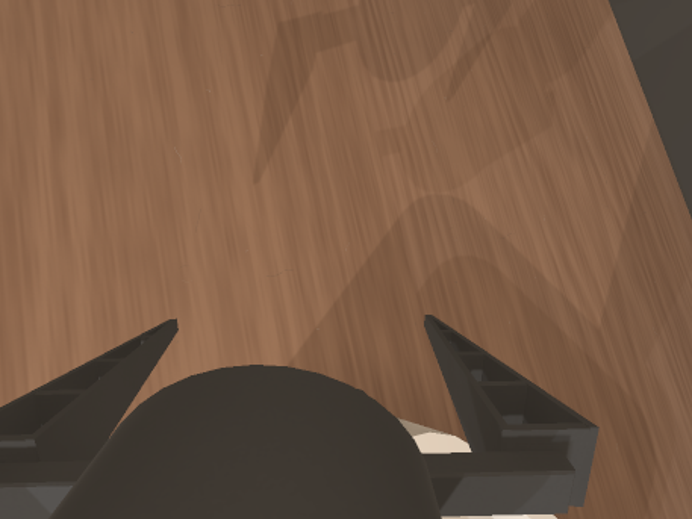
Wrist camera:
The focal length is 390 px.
Relative to the camera, pixel x=118, y=177 sits at a depth of 19 cm.
The real-world distance between pixel x=118, y=177 and pixel x=394, y=27 is approximately 22 cm.
From where the picture was taken, pixel x=632, y=90 is about 38 cm away.
Along the camera's viewing axis, pixel x=423, y=413 is 22 cm out.
The estimated depth of pixel x=368, y=329 from the camera is 22 cm.
